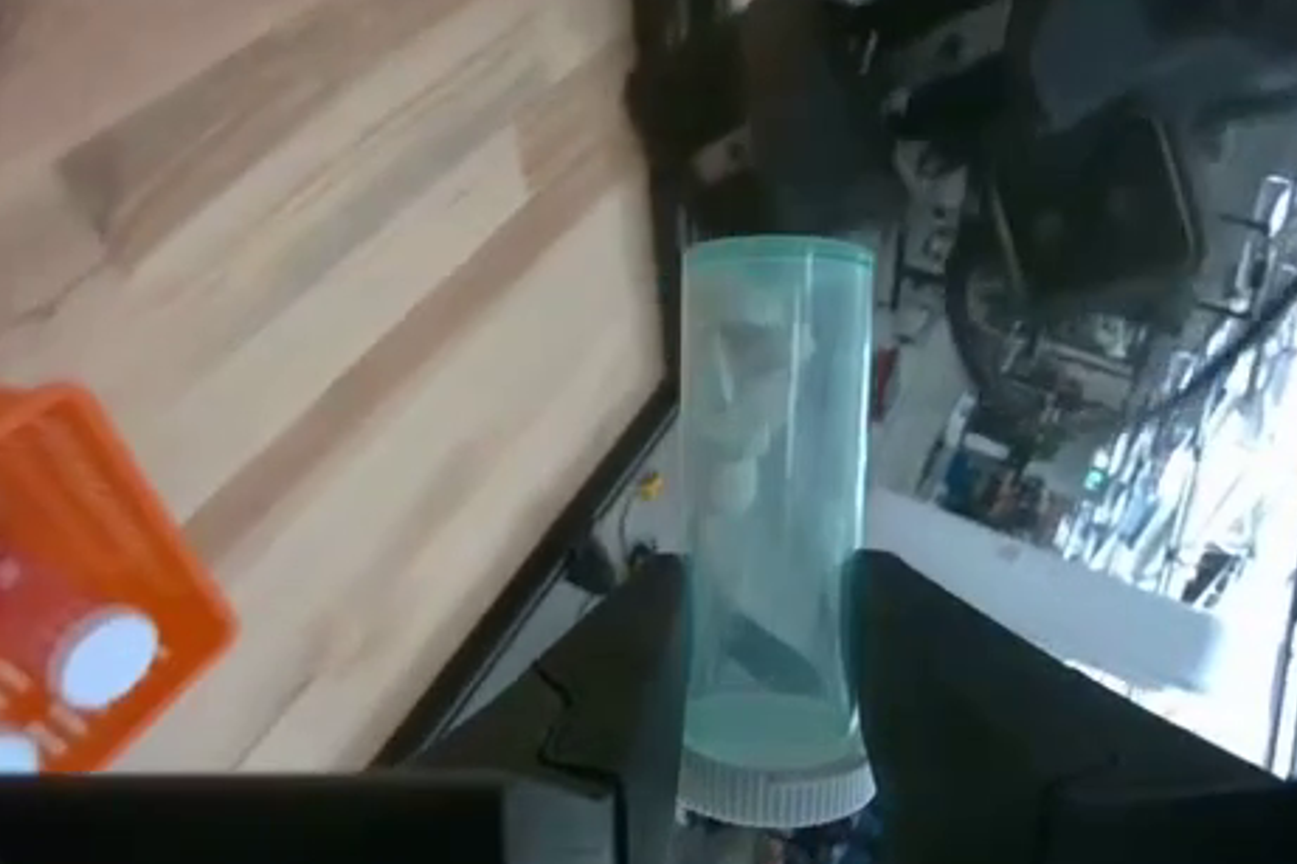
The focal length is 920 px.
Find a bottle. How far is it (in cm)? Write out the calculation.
Location: (777, 291)
Opposite edges: (773, 826), (777, 237)
Size in the image = √((777 − 773)² + (826 − 237)²) = 589 px
Physical size ≈ 6.1 cm
Depth = focal length × physical size ÷ size in the image = 920 × 6.1 ÷ 589 = 9.5 cm
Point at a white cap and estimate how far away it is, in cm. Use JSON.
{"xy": [102, 657], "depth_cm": 23.8}
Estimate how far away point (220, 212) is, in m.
0.297
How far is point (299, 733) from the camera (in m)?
0.432
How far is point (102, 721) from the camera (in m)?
0.265
